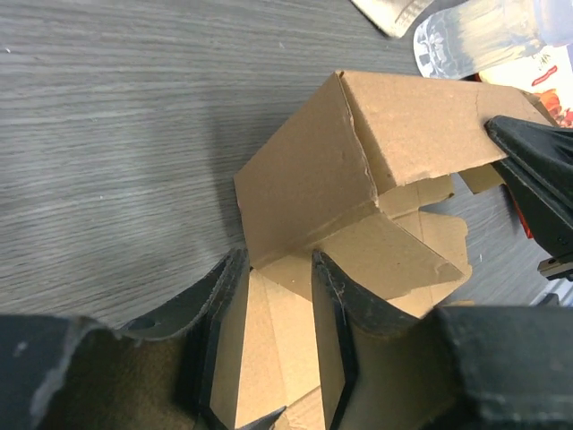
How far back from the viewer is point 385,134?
0.429ft

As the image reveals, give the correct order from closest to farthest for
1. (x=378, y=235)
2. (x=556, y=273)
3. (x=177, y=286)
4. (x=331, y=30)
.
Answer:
(x=378, y=235) → (x=177, y=286) → (x=556, y=273) → (x=331, y=30)

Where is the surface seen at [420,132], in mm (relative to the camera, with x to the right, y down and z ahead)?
(55, -35, 145)

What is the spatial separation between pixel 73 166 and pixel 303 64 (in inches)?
6.17

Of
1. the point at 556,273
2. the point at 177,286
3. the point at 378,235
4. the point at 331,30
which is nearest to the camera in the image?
the point at 378,235

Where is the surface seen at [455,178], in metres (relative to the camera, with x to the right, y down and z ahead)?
(0.171, -0.039, 0.356)

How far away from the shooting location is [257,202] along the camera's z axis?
6.92 inches

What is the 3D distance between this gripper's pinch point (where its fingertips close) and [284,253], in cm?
1.0

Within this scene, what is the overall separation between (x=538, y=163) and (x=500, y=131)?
24 millimetres

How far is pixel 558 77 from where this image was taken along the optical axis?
42.3cm

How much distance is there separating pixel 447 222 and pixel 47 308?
0.318 meters

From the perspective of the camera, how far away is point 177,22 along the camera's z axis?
0.598ft

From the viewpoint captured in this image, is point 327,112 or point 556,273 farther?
point 556,273

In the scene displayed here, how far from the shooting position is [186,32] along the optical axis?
0.607ft

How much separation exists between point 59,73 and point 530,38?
314 millimetres

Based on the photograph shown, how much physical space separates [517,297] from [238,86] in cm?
43.2

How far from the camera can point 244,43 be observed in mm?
207

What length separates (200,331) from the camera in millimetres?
68

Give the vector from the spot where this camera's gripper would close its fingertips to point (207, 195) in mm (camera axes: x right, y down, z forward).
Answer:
(-39, -29, 37)

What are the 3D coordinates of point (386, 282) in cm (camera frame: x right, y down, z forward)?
(5.2, 3.5, 18.5)

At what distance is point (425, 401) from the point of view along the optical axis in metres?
0.042

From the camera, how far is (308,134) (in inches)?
5.80

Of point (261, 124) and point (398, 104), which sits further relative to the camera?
point (261, 124)

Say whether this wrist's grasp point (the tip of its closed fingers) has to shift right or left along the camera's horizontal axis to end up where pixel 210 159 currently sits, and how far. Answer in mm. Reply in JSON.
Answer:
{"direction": "left", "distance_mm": 38}

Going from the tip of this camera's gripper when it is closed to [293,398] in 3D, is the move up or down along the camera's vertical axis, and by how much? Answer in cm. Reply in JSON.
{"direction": "down", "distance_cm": 9.2}

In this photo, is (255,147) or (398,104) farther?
(255,147)

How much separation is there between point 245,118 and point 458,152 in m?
0.115
